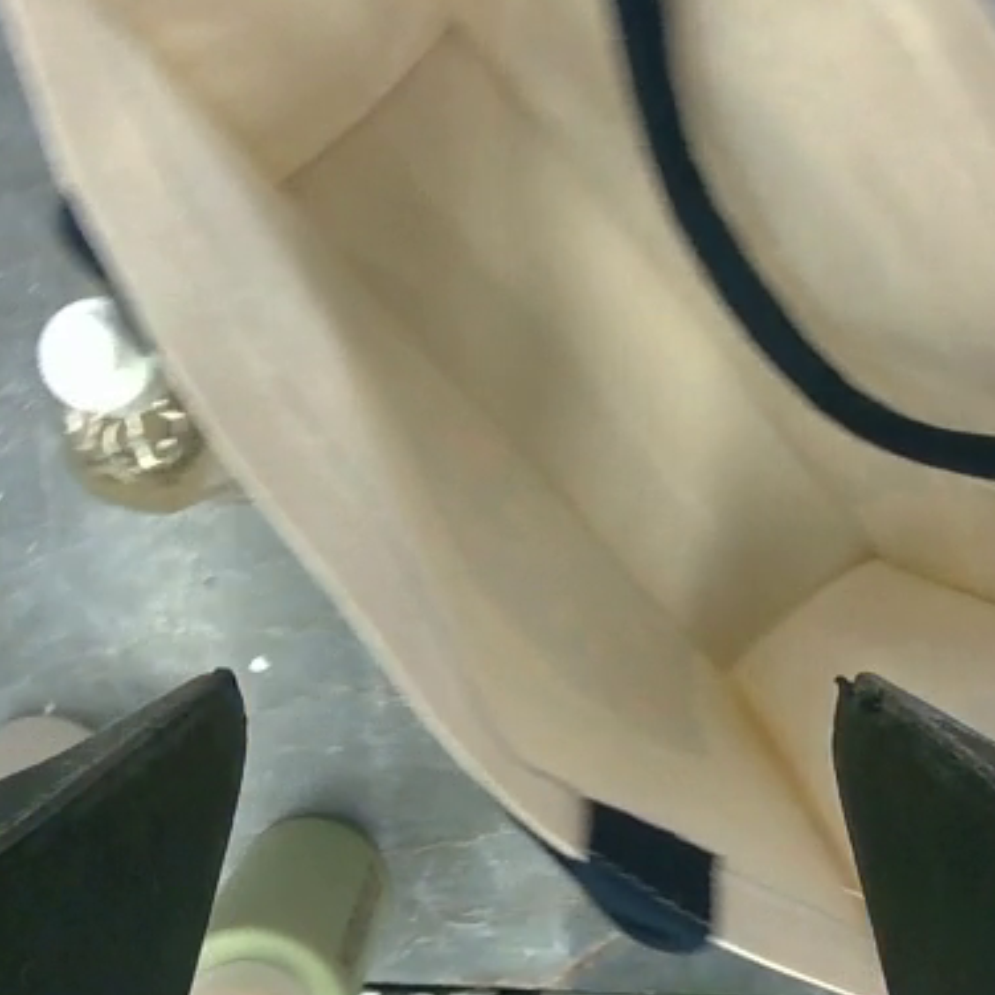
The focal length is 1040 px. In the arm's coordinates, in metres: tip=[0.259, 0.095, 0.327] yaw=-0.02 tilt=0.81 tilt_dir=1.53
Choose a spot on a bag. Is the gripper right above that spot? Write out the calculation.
Bag: pixel (668, 326)
Where the gripper would land: (530, 577)
Error right in the image: about 0.062 m
Error up in the image: about 0.111 m
Image right, in the arm's axes = (cos(yaw), sin(yaw)) = (cos(-0.02), sin(-0.02)) = (1.000, -0.020)
Image up, in the arm's axes = (-sin(yaw), cos(yaw)) = (0.020, 1.000)
Move = error right * image right + error up * image up = 0.062 * (1.000, -0.020) + 0.111 * (0.020, 1.000) = (0.064, 0.110) m
Target = tip + move = (0.259, 0.095) + (0.064, 0.110) = (0.323, 0.205) m
Length of the move = sqrt(0.064^2 + 0.110^2) = 0.127 m
Lined up (within 0.02 m)? 0.127 >= 0.02, so no
